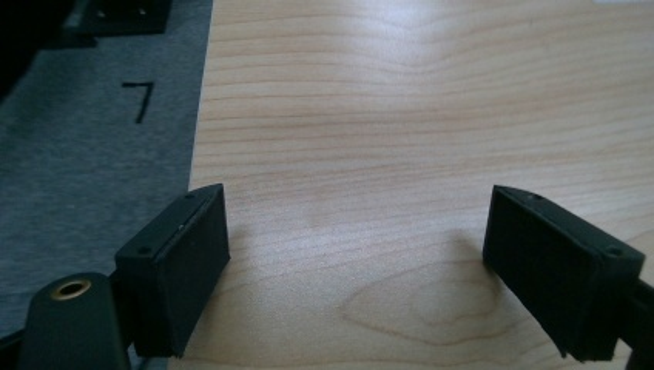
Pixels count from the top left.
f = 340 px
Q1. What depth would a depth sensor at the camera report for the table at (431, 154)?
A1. 11.9 cm.

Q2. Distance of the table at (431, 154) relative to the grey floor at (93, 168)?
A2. 97.7 cm.

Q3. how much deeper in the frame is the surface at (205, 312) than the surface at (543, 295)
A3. 2.4 cm.

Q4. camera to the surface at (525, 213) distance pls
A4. 7.5 cm.

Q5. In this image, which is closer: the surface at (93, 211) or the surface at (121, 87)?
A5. The surface at (93, 211).

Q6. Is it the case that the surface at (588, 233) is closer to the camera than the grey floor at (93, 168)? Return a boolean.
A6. True

